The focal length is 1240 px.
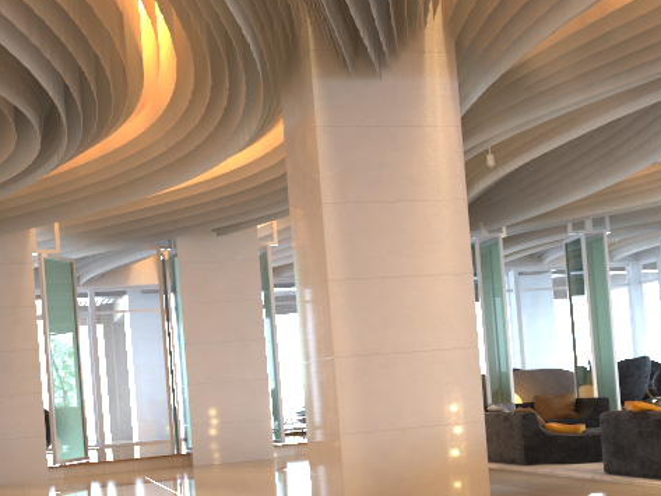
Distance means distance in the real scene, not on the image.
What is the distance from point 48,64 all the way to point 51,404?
972cm

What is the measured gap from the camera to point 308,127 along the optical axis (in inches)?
413

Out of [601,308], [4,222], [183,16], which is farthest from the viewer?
[601,308]

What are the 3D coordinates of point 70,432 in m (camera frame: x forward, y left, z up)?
(19.55, 3.97, -2.86)

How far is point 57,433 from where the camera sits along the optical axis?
62.9ft

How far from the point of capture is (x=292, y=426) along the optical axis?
24.6 meters

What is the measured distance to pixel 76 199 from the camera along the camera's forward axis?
16569 millimetres

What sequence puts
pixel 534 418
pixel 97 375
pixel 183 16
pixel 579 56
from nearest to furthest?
pixel 183 16
pixel 579 56
pixel 534 418
pixel 97 375

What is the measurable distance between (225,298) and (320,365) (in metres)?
9.23

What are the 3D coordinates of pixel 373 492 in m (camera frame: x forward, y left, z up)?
(9.95, -0.34, -1.98)

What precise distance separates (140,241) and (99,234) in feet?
2.04

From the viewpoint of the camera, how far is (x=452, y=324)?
10283 millimetres

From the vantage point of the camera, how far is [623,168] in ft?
53.6

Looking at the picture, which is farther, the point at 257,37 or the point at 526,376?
the point at 526,376

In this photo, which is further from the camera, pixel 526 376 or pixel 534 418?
pixel 526 376

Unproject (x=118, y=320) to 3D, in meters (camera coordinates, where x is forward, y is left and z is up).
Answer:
(26.77, 4.42, -1.55)

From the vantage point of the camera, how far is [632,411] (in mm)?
10652

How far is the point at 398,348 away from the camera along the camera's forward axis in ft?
33.3

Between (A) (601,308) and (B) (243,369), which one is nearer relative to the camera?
(B) (243,369)

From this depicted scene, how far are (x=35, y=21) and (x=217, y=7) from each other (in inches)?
57.4

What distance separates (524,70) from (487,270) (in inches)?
396

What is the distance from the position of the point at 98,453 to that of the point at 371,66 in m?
14.1

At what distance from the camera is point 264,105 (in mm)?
11835
